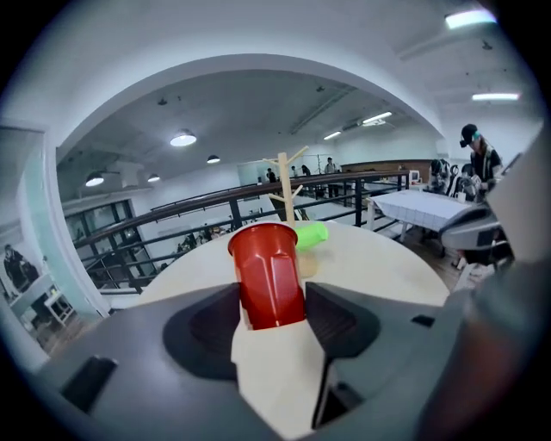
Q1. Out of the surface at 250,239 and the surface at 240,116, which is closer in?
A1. the surface at 250,239

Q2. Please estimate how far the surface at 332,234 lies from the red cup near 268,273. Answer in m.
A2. 0.54 metres

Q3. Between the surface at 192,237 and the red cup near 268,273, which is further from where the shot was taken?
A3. the surface at 192,237

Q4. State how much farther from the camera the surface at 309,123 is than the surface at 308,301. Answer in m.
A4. 4.74 metres

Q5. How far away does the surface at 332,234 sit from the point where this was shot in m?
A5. 0.56 metres

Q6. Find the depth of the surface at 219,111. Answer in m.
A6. 2.93 metres

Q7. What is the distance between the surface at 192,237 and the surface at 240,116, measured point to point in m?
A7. 5.88 metres

